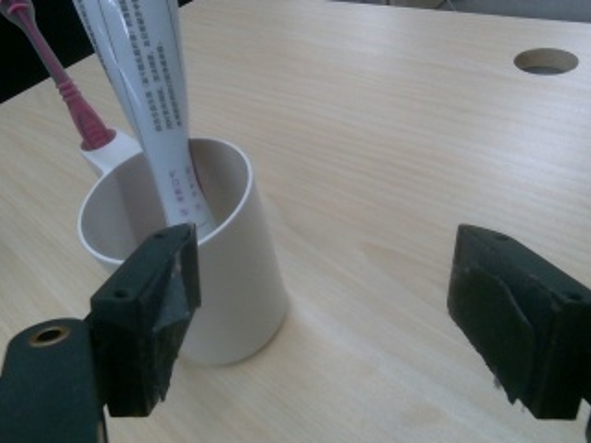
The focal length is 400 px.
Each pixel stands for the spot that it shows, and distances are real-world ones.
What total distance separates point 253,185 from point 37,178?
307 millimetres

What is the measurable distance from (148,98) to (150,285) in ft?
0.345

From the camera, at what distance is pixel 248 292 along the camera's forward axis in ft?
0.596

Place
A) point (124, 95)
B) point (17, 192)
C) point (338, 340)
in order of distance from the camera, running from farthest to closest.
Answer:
point (17, 192) → point (338, 340) → point (124, 95)

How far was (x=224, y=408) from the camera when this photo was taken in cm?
19.9

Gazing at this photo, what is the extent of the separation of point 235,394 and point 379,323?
8.4 centimetres

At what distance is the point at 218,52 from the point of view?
1.611ft

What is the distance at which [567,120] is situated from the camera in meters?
0.302

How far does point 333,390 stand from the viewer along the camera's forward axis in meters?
0.197

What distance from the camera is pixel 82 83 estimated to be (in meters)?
0.504

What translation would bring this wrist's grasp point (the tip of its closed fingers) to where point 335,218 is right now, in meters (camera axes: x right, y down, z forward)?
(0.020, -0.008, 0.161)

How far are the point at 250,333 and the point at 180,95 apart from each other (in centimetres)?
11.8

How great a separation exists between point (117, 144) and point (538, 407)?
201 mm

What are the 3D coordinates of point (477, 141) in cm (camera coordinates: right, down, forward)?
(13.7, -6.1, 30.4)

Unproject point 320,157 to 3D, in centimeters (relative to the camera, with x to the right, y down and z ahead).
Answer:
(2.0, -5.1, 32.1)

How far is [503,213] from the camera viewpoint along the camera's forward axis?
0.830ft

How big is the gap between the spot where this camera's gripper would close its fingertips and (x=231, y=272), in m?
0.064

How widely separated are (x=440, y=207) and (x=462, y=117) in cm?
10.6

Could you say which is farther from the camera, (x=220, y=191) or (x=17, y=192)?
(x=17, y=192)

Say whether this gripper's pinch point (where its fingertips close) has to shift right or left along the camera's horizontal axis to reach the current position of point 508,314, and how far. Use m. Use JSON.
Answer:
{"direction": "right", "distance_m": 0.035}

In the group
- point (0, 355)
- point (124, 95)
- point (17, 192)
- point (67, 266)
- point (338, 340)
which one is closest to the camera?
point (124, 95)

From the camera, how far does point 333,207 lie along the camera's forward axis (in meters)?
0.281

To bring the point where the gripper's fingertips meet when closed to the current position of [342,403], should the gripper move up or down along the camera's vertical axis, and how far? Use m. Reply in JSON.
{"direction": "down", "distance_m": 0.081}

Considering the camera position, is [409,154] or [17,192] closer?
[409,154]

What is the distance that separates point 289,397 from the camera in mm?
198

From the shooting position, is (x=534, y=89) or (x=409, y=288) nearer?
(x=409, y=288)

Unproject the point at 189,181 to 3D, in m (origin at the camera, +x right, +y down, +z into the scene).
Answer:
(-0.045, -0.017, 0.167)
